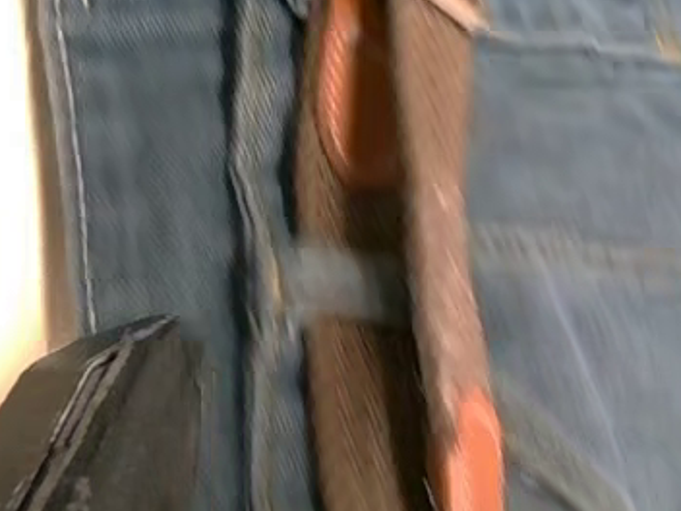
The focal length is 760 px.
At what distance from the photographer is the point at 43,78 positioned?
16.1 cm

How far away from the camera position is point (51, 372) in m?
0.08

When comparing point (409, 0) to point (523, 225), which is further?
point (523, 225)

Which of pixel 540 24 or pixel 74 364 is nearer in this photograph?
pixel 74 364

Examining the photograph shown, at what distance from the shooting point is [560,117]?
0.22 meters

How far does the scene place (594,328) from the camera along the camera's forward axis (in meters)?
0.20

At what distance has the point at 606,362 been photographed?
0.19 m

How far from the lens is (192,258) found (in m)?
0.15

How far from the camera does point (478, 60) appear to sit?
212 millimetres

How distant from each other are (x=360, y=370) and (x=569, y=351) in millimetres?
72

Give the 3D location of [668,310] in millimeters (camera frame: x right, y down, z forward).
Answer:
(96, 16, 215)

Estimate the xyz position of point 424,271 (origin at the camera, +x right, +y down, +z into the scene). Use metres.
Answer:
(0.016, 0.003, 0.140)

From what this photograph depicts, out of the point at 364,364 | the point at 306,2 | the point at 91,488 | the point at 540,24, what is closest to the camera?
the point at 91,488

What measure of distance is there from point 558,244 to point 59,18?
5.15 inches

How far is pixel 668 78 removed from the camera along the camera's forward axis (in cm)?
25.8

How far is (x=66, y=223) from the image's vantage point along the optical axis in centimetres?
14.9

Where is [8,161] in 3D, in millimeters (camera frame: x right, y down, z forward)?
(-63, -17, 150)

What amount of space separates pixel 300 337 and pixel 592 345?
0.09 metres

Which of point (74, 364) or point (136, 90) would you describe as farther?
point (136, 90)

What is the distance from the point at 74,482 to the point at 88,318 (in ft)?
0.27

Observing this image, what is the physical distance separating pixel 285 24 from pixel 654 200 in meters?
0.13

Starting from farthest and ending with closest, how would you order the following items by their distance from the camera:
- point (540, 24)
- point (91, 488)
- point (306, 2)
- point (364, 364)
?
point (540, 24) > point (306, 2) > point (364, 364) > point (91, 488)

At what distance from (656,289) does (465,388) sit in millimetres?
108
